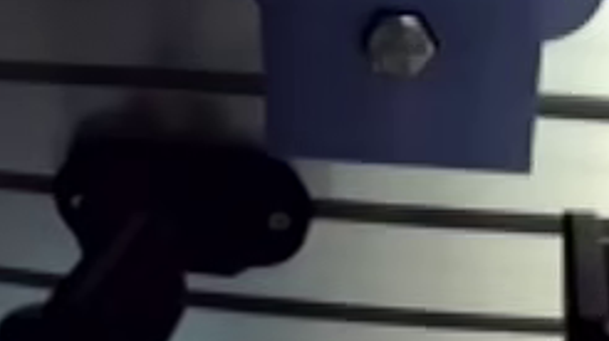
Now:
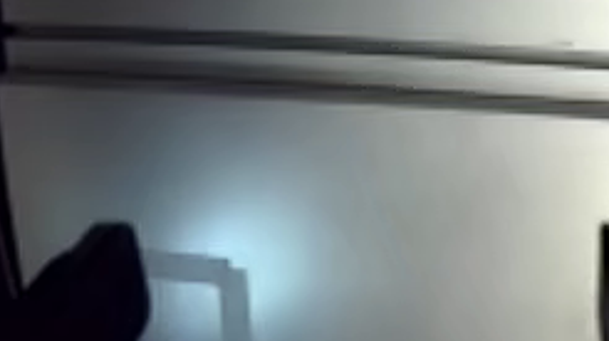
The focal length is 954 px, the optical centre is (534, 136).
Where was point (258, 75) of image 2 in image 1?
out of view
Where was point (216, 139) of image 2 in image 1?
out of view
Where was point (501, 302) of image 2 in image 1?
out of view
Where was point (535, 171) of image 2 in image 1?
out of view
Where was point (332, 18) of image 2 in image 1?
out of view
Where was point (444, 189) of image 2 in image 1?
out of view
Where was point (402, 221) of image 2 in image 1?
out of view
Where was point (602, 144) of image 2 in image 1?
out of view
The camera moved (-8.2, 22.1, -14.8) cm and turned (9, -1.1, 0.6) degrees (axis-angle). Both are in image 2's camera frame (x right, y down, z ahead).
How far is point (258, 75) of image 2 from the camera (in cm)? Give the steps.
Match in image 1: out of view, so can't triangulate
Estimated depth ≈ 52.8 cm
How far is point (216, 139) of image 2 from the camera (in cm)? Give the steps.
Match in image 1: out of view, so can't triangulate
Estimated depth ≈ 52.8 cm
